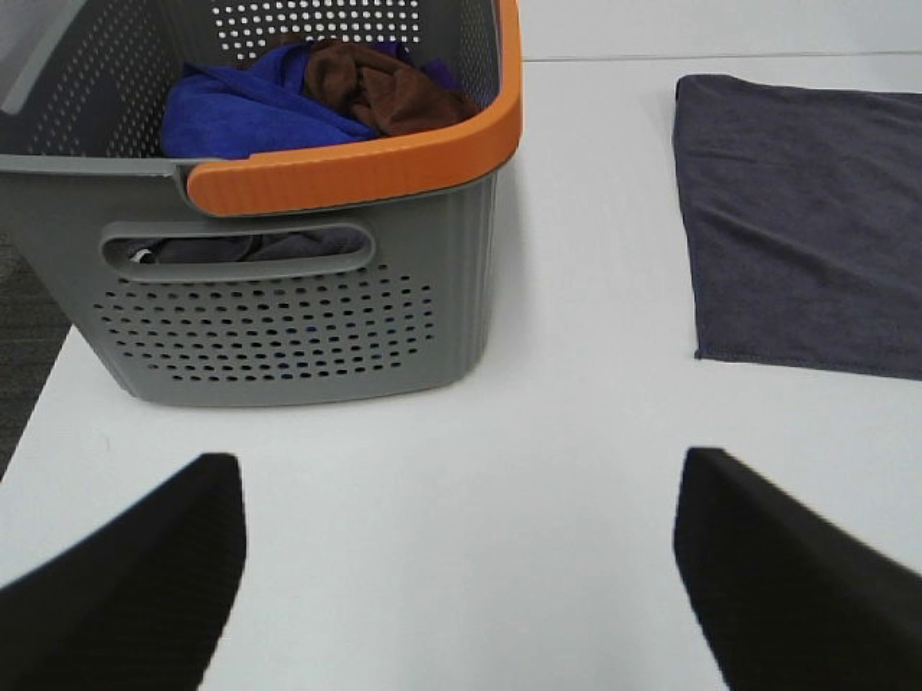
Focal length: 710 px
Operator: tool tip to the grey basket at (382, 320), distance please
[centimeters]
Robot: About 25.7 centimeters.
